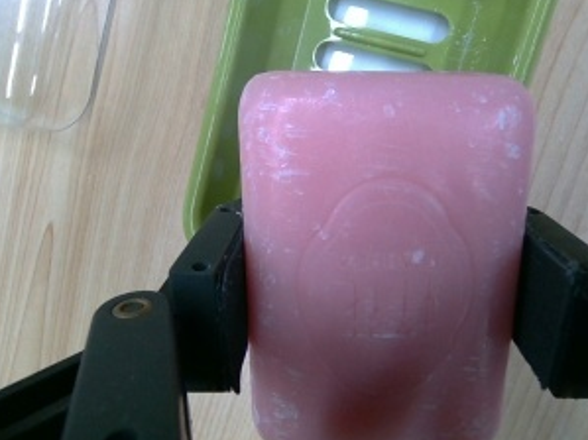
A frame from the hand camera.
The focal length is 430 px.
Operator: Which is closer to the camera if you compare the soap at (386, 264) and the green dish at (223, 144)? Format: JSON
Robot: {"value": "soap"}
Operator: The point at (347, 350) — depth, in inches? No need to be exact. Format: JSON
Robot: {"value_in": 3}
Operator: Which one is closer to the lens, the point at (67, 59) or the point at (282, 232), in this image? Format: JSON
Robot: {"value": "point at (282, 232)"}
